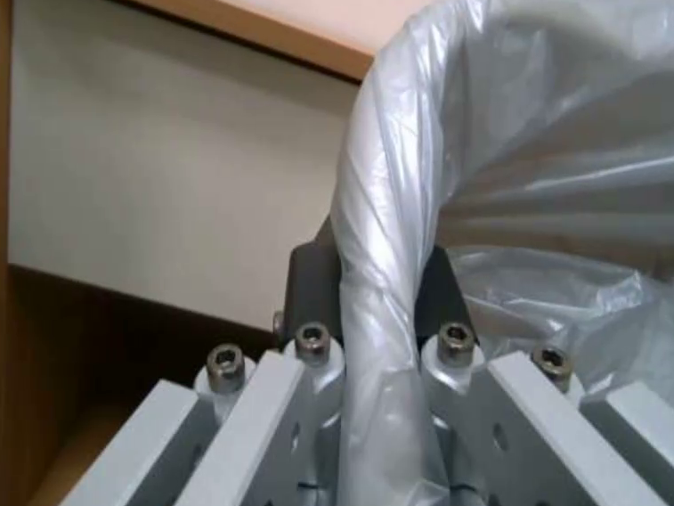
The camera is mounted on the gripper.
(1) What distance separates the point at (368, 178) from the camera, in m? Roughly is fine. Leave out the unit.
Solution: 0.12
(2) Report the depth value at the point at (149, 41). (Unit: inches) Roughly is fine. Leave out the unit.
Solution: 10
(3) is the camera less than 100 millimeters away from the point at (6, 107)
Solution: no
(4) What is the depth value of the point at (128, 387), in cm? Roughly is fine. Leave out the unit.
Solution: 54
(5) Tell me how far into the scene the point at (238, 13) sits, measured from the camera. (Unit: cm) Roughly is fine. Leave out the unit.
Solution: 23
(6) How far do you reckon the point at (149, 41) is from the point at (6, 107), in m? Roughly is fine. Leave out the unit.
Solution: 0.09
